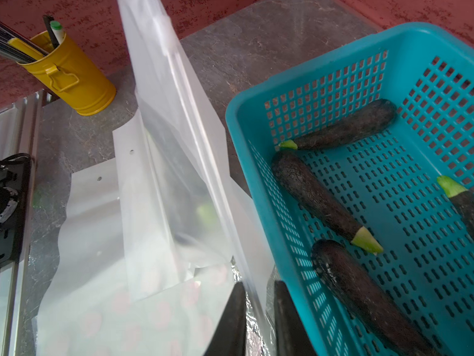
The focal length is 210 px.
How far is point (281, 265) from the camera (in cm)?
15.3
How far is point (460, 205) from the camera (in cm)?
22.7
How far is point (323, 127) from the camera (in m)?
0.304
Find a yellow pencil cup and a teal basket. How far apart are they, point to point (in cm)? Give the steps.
Yellow pencil cup: at (65, 69), depth ≈ 36.4 cm
Teal basket: at (473, 128), depth ≈ 22.2 cm
Offset in the image plane ≈ 58.7 cm
Depth offset = 36.4 - 22.2 = 14.2 cm
Total distance = √(offset in the image plane² + depth offset²) = √(58.7² + 14.2²) = 60.4 cm
